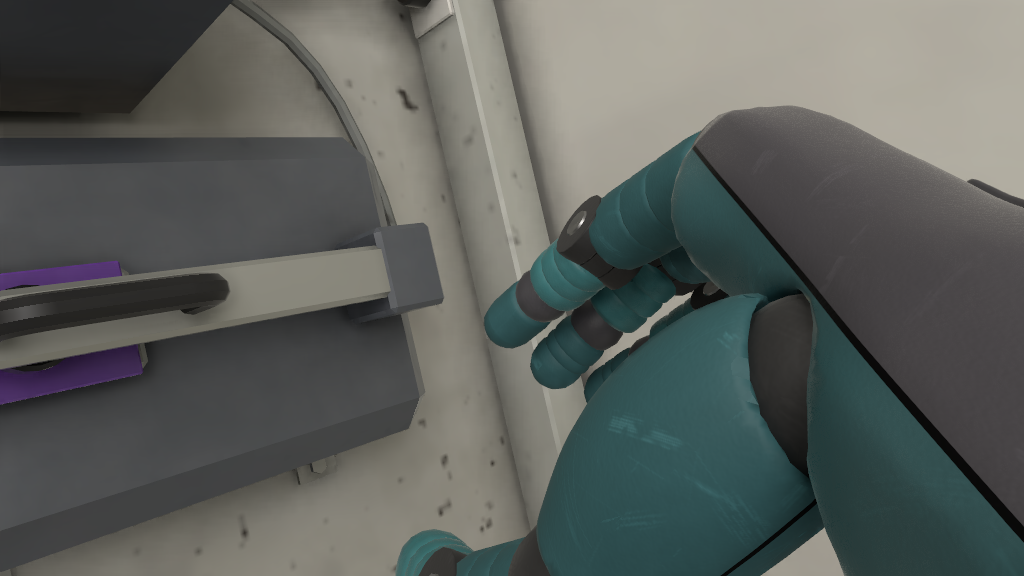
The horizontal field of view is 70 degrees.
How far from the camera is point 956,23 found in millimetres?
424

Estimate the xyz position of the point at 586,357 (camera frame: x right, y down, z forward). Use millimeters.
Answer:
(19, 18, 189)

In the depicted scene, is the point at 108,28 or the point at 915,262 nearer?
the point at 915,262

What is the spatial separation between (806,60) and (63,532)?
501 millimetres

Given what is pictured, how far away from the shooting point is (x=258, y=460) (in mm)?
404

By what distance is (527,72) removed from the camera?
0.655 metres

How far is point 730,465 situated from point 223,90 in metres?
0.529

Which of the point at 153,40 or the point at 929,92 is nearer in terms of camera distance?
the point at 153,40

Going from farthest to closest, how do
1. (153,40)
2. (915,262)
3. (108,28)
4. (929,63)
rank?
(929,63)
(153,40)
(108,28)
(915,262)

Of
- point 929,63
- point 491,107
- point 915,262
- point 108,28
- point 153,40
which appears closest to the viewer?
point 915,262

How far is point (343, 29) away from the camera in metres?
0.610

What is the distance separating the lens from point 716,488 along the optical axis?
0.080 meters

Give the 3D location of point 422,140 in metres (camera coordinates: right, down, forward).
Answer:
(-0.079, -0.130, 0.648)

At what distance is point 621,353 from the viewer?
19.5 centimetres

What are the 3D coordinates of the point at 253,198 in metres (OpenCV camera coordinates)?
(-0.148, -0.051, 0.422)

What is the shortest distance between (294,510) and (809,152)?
485mm

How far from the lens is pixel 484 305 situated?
25.61 inches

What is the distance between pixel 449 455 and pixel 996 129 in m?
0.441

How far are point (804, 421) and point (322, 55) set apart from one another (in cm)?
58.2

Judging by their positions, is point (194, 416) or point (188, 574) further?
point (188, 574)

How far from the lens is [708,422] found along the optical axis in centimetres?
8.0

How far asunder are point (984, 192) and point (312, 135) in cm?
54.1

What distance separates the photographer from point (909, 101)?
0.447 metres
